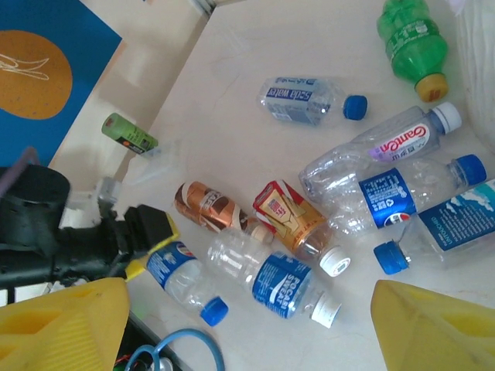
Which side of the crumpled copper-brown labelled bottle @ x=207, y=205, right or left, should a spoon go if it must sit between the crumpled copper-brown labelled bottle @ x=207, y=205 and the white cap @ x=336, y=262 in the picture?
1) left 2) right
2)
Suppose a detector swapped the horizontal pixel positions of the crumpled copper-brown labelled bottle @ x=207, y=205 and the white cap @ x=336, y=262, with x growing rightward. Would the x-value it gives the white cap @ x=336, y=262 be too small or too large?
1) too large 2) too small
2)
